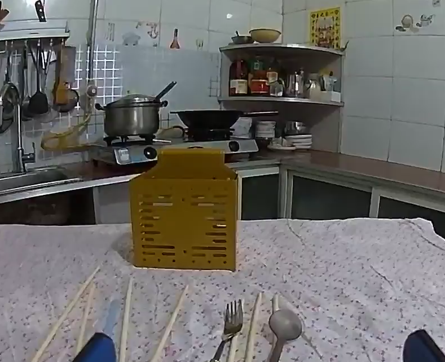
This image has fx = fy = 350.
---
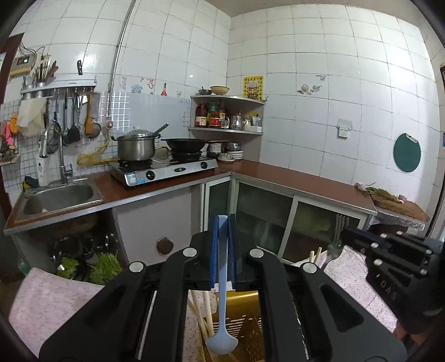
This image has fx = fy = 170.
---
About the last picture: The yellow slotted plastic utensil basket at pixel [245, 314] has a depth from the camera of 0.17 m.
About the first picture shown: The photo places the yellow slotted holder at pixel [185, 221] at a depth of 0.48 m.
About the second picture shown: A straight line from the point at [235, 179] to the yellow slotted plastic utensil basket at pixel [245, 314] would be 1.18 m long.
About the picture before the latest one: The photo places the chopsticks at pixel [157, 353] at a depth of 0.30 m.
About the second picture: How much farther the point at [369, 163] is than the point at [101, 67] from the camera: 0.29 m.
